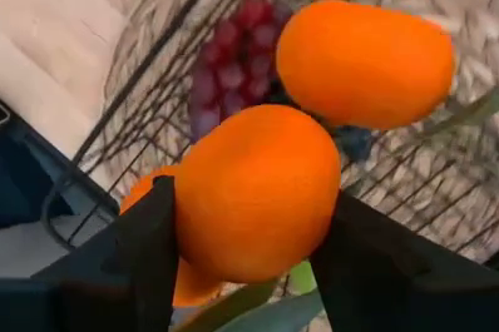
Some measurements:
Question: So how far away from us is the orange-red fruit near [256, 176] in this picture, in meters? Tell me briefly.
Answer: Looking through the camera, the orange-red fruit near [256, 176] is about 0.080 meters away.

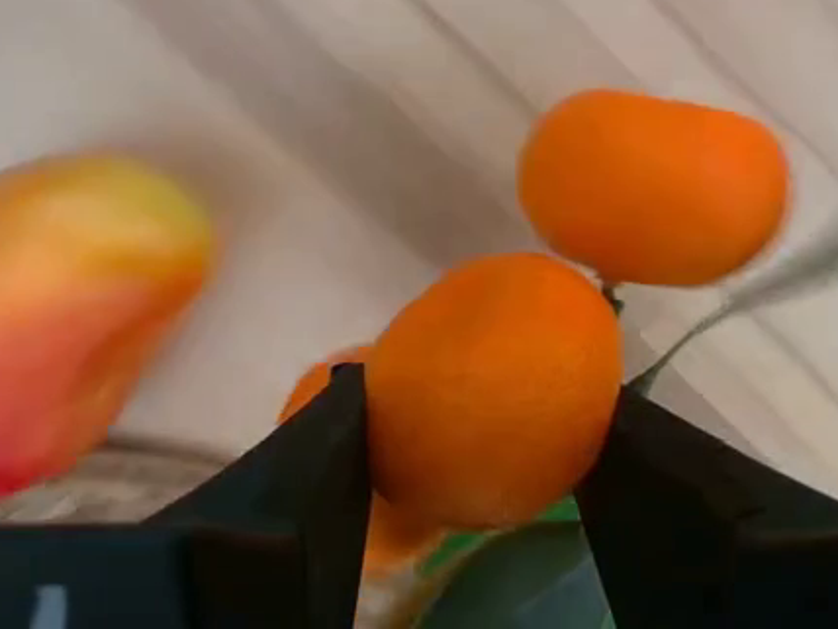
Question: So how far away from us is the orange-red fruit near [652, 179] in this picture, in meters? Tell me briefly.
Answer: Looking through the camera, the orange-red fruit near [652, 179] is about 0.110 meters away.

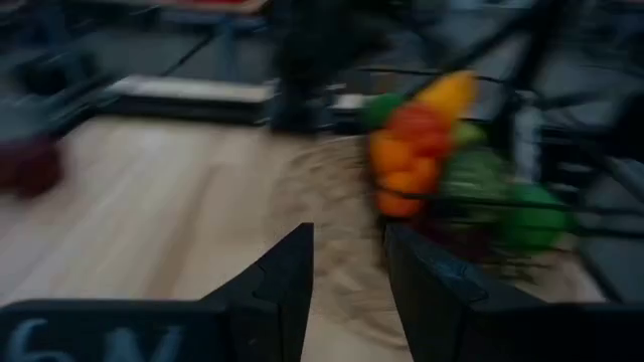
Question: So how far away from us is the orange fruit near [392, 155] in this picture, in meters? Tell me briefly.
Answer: Looking through the camera, the orange fruit near [392, 155] is about 0.323 meters away.

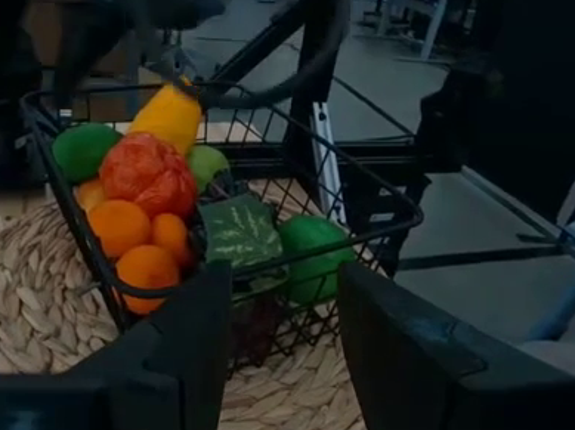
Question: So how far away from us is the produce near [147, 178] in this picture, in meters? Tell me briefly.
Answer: Looking through the camera, the produce near [147, 178] is about 0.340 meters away.

